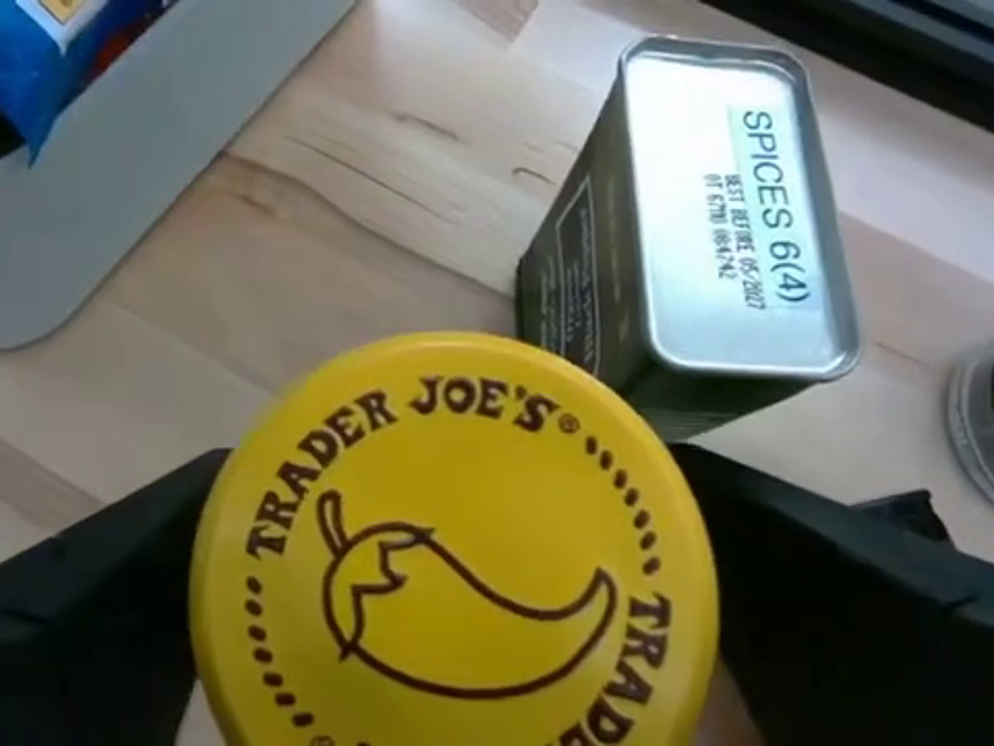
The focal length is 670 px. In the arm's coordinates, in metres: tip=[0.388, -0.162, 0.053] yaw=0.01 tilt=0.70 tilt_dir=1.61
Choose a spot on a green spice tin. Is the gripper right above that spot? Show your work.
Green spice tin: at (717, 228)
Going straight down, the gripper lands at: (468, 480)
Gap right in the picture: about 0.039 m
Gap up in the picture: about 0.036 m
Picture right, in the arm's axes = (cos(yaw), sin(yaw)) = (cos(0.01), sin(0.01)) = (1.000, 0.010)
Picture up, in the arm's axes = (-sin(yaw), cos(yaw)) = (-0.010, 1.000)
Move = gap right * picture right + gap up * picture up = 0.039 * (1.000, 0.010) + 0.036 * (-0.010, 1.000) = (0.039, 0.036) m
Target = tip + move = (0.388, -0.162) + (0.039, 0.036) = (0.427, -0.126) m
Length of the move = sqrt(0.039^2 + 0.036^2) = 0.053 m
Lined up (within 0.02 m)? 0.053 >= 0.02, so no
